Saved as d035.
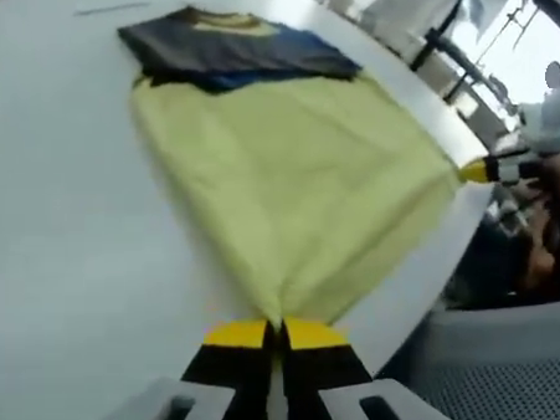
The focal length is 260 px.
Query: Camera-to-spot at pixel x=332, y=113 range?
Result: 10.0 inches.
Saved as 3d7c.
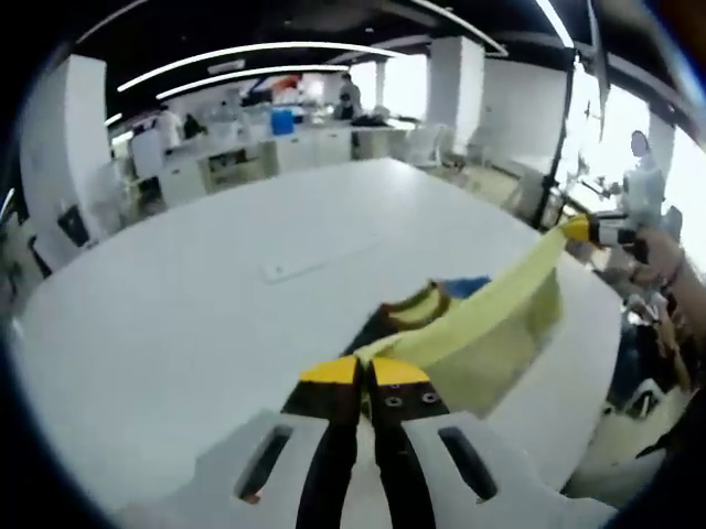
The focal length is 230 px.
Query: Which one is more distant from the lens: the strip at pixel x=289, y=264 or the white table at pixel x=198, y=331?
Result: It would be the strip.
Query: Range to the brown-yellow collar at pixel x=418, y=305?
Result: The camera is 14.3 inches from the brown-yellow collar at pixel x=418, y=305.
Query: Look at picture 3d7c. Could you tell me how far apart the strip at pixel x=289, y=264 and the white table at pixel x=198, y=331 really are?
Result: 8.4 inches
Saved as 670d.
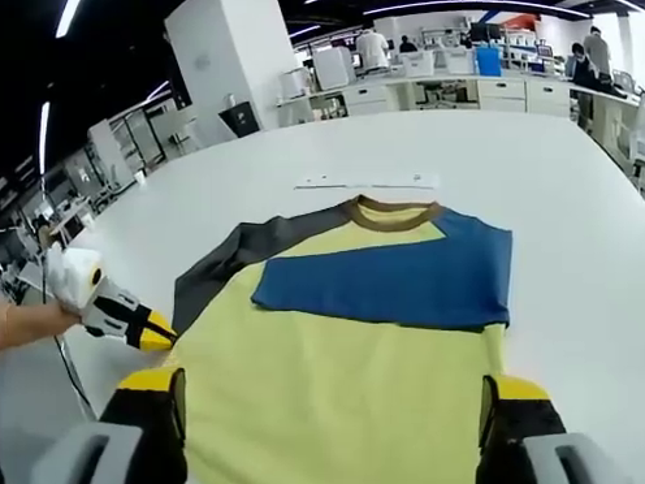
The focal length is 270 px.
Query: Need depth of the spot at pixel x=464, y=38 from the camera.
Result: 163.4 inches from the camera.
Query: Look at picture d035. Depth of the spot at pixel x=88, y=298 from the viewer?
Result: That's 4.0 inches.
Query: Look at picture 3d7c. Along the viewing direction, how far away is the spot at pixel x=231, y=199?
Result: I'd estimate 27.6 inches.
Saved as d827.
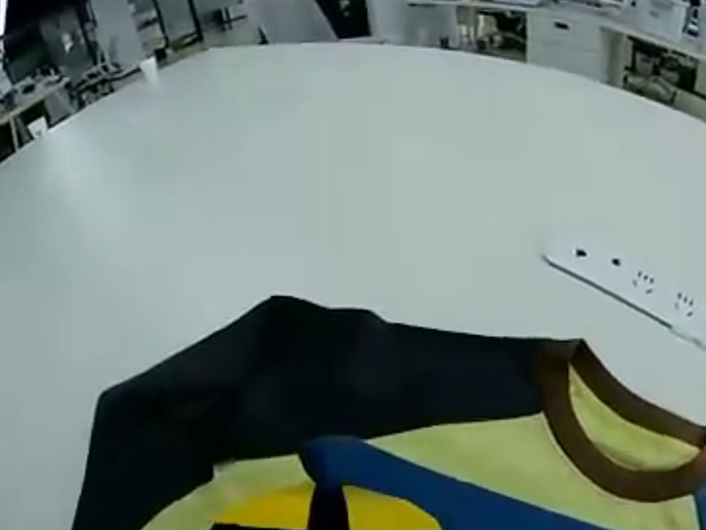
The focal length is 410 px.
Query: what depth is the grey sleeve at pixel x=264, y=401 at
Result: Looks like 9.3 inches.
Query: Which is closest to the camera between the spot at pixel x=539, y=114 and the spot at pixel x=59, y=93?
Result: The spot at pixel x=539, y=114 is in front.
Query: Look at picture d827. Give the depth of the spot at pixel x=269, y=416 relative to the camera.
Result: About 9.0 inches from the camera.
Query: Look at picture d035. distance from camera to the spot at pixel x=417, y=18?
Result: Close to 121.2 inches.
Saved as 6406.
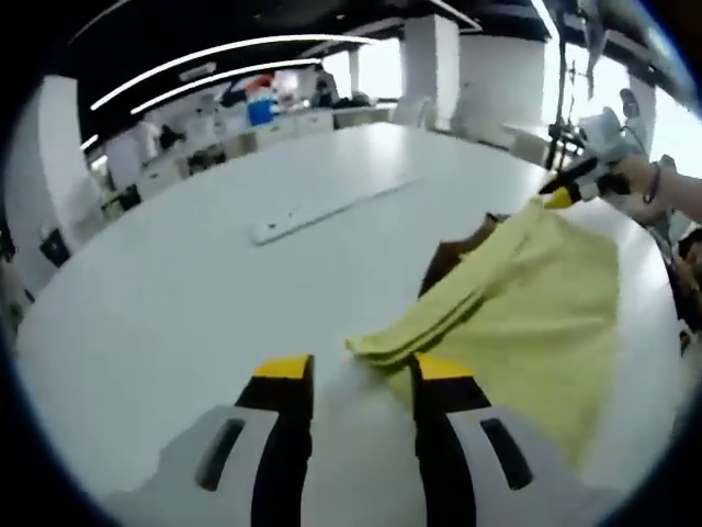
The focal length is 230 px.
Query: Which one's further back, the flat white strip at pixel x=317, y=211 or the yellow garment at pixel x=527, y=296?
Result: The flat white strip sits farther back.
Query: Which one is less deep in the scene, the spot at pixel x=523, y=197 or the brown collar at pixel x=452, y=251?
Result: The brown collar at pixel x=452, y=251 is the nearer one.
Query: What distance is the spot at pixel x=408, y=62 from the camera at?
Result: Close to 122.3 inches.
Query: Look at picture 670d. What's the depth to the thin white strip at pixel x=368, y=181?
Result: That's 20.3 inches.
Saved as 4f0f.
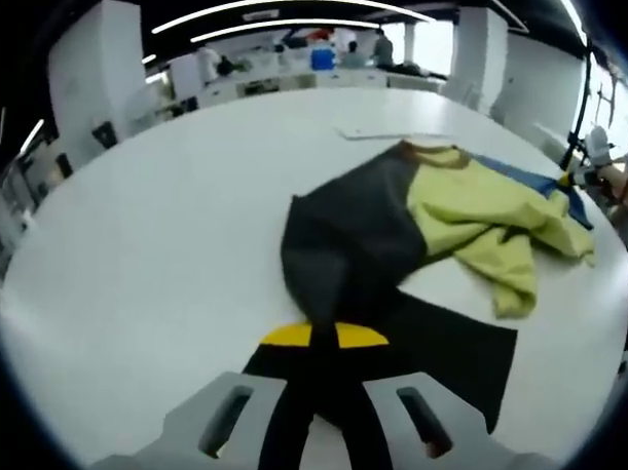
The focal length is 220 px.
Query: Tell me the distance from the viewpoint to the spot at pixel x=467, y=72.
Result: Around 95.6 inches.
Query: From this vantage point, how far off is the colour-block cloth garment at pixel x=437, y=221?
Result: Roughly 6.8 inches.
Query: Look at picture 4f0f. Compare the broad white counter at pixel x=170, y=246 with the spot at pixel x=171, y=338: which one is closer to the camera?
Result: The spot at pixel x=171, y=338 is closer to the camera.
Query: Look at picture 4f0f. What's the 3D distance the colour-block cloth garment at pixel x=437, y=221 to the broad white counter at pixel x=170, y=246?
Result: Just about 10.0 inches.
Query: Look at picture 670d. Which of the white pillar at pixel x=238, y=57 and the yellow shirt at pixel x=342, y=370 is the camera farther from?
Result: The white pillar lies farther out.
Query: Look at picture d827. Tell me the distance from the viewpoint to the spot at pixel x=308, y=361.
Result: That's 10.2 inches.
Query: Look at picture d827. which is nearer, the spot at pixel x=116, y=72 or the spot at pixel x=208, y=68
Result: That would be the spot at pixel x=208, y=68.
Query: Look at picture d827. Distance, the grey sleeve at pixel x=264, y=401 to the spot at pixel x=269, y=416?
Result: My estimate is 0.5 inches.
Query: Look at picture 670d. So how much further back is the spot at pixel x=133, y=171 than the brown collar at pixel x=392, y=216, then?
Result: By about 179.6 inches.
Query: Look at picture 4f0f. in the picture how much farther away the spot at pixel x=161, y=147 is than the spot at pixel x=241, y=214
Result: The spot at pixel x=161, y=147 is 8.3 inches farther back.
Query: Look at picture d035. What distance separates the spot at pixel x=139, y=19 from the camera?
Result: 10.4 inches.
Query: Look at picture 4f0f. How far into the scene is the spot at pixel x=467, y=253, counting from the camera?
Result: About 6.0 inches.
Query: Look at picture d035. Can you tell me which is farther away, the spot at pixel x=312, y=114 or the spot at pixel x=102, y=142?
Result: The spot at pixel x=312, y=114 is the farther one.
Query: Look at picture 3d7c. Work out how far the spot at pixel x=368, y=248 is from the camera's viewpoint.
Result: Maybe 19.3 inches.
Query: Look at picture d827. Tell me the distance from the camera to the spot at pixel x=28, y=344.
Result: Maybe 12.1 inches.
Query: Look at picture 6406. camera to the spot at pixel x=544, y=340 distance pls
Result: Close to 5.2 inches.
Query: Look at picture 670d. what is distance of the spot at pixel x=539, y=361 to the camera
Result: Close to 6.6 inches.
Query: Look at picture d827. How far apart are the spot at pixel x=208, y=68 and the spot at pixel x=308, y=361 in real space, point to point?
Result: Somewhere around 47.2 inches.
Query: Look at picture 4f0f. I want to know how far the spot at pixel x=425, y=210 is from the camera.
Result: I'd estimate 7.2 inches.
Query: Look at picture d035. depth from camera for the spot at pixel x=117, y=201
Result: 5.2 inches or so.
